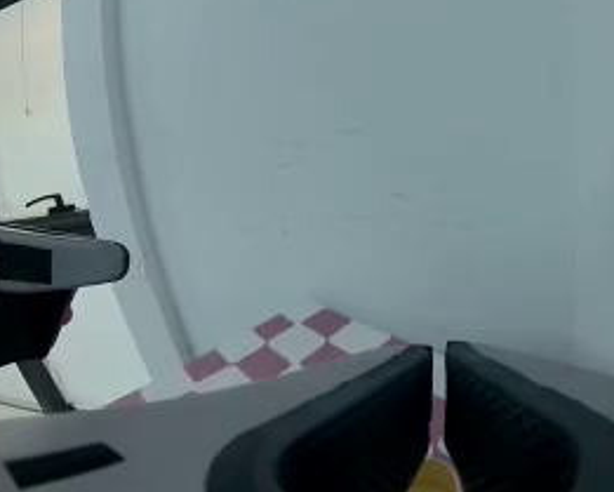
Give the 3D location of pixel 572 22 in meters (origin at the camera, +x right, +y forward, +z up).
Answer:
(0.489, 0.461, 0.429)

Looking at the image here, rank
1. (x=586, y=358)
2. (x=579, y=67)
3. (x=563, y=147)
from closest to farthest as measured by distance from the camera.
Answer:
(x=579, y=67)
(x=563, y=147)
(x=586, y=358)

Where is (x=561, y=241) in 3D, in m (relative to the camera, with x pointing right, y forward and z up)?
(0.542, 0.647, -0.012)

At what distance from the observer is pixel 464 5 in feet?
1.683

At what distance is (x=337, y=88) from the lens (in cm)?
62.1

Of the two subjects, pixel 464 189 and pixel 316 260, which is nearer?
pixel 464 189

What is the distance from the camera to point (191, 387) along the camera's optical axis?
1.921 feet

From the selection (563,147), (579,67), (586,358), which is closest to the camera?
(579,67)

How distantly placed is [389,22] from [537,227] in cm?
52.5

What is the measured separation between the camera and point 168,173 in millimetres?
747

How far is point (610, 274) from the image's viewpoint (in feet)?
1.728

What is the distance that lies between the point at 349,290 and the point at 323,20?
1.775 feet

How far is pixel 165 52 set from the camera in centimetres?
65.9

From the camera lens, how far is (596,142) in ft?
1.600

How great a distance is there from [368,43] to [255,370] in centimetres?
58.8

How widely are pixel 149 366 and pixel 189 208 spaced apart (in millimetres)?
403

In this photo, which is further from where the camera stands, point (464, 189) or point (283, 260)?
point (283, 260)

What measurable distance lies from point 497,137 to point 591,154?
19.7 cm

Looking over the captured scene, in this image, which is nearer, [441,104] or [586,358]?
[441,104]

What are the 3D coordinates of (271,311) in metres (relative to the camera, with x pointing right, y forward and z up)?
(-0.078, 0.822, -0.142)

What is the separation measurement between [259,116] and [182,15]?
0.254 metres

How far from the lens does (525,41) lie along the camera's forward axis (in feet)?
1.671

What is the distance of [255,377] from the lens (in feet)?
1.891
